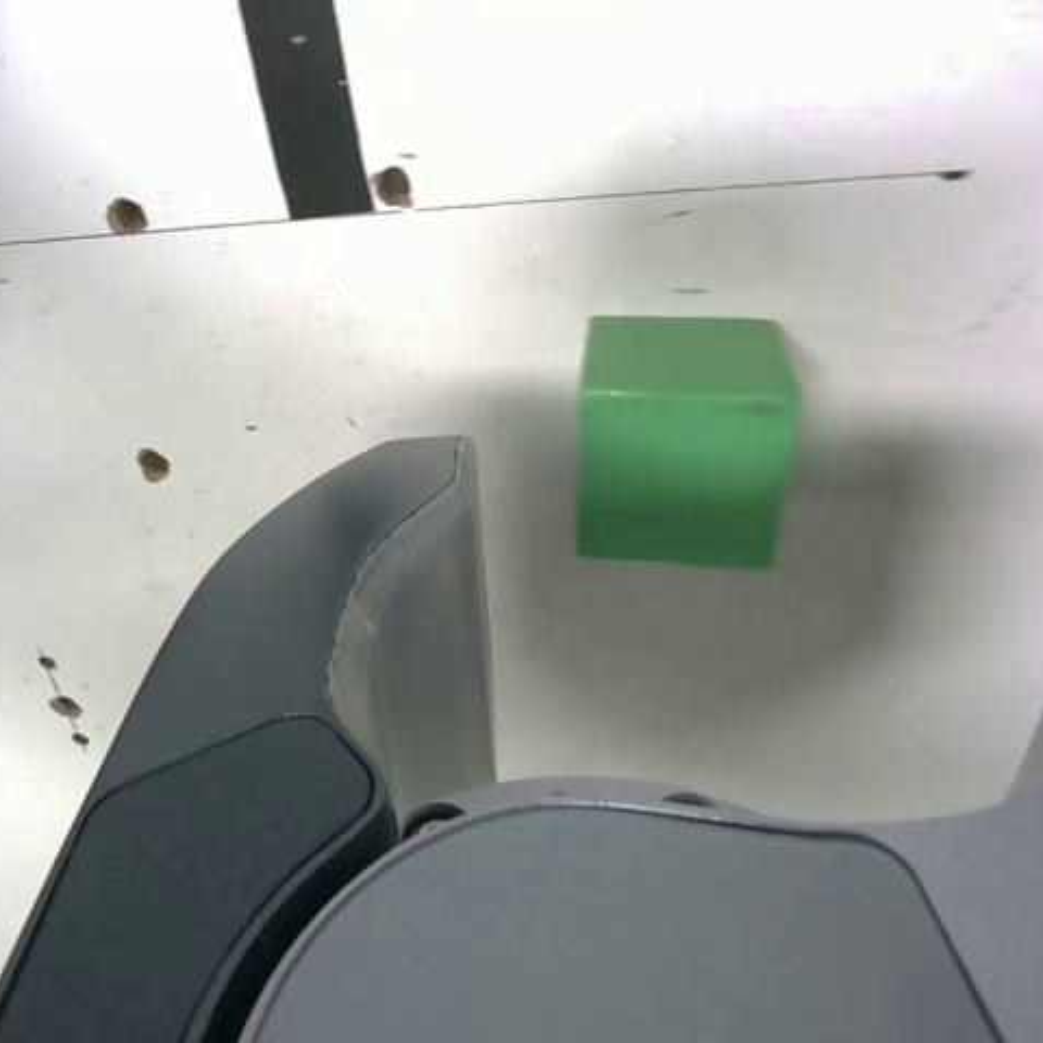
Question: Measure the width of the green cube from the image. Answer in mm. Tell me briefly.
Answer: I'd put it at 39 millimeters.

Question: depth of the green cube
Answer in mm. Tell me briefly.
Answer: 157 millimeters, roughly.

